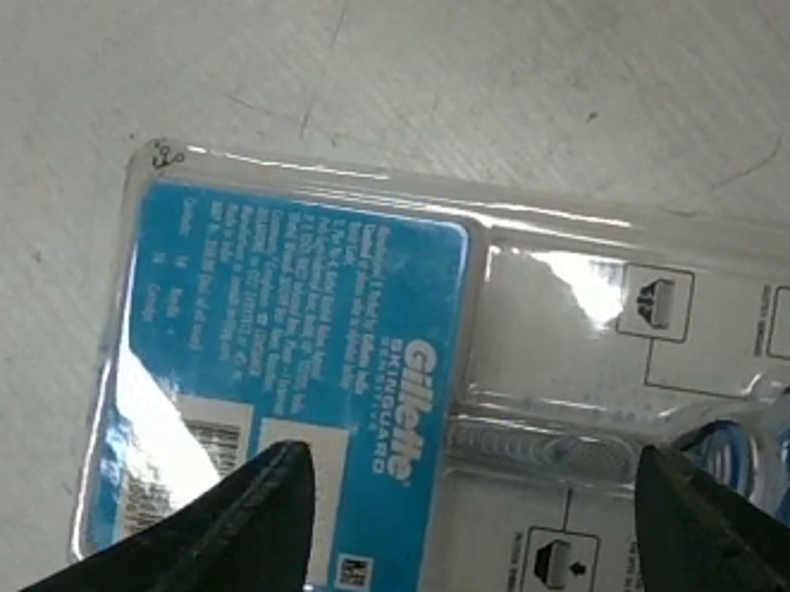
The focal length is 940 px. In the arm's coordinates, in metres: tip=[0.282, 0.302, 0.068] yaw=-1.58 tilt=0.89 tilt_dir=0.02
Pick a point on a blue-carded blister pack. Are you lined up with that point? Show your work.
Blue-carded blister pack: at (476, 352)
Where the gripper would land if lowered straight down: (469, 420)
Error right in the picture ≈ 0.001 m
Error up in the picture ≈ 0.016 m
Picture right, in the arm's axes = (cos(yaw), sin(yaw)) = (cos(-1.58), sin(-1.58)) = (-0.009, -1.000)
Picture up, in the arm's axes = (-sin(yaw), cos(yaw)) = (1.000, -0.009)
Move = error right × picture right + error up × picture up = 0.001 × (-0.009, -1.000) + 0.016 × (1.000, -0.009) = (0.016, -0.001) m
New position = tip + move = (0.282, 0.302) + (0.016, -0.001) = (0.298, 0.301) m
Length of the move = √(0.016² + (-0.001)²) = 0.016 m
Lined up (within 0.02 m)? 0.016 < 0.02, so yes
